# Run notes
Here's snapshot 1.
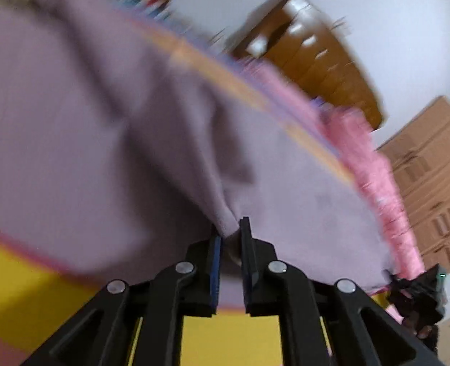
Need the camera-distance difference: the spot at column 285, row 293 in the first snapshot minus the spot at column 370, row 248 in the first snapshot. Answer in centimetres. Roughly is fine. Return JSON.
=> {"estimate_cm": -27}
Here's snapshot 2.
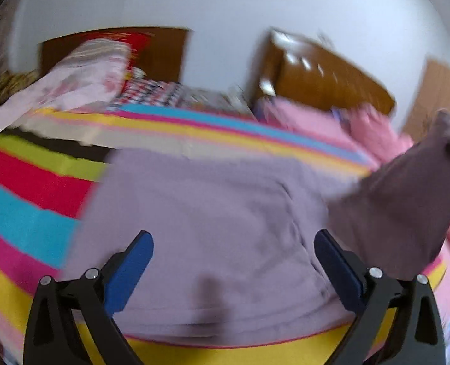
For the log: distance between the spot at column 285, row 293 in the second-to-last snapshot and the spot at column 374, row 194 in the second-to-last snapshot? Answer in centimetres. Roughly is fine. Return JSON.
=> {"estimate_cm": 123}
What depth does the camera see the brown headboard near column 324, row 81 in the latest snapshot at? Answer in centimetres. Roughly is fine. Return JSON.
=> {"estimate_cm": 133}
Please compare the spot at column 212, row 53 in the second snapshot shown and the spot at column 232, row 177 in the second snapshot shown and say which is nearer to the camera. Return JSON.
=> {"estimate": "spot at column 232, row 177 in the second snapshot shown"}
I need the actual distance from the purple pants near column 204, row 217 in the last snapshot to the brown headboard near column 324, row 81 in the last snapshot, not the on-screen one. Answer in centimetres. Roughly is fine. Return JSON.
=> {"estimate_cm": 166}
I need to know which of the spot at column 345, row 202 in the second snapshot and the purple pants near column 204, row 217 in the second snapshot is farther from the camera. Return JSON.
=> {"estimate": "spot at column 345, row 202 in the second snapshot"}
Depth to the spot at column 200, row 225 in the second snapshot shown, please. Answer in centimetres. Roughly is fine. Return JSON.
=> {"estimate_cm": 20}
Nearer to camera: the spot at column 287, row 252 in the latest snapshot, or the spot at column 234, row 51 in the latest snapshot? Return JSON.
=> {"estimate": "spot at column 287, row 252 in the latest snapshot"}
